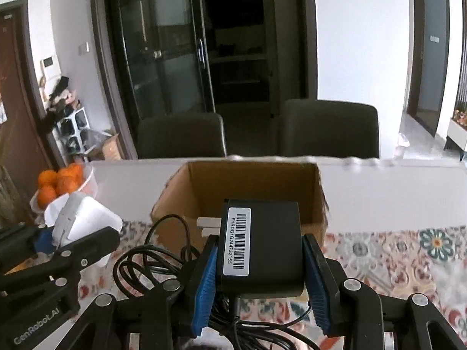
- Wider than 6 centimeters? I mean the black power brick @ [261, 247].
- No.
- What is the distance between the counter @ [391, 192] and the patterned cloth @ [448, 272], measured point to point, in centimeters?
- roughly 25.8 centimeters
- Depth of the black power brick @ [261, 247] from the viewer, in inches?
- Roughly 4.3 inches.
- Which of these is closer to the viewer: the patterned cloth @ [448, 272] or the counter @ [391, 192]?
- The patterned cloth, by the look of it.
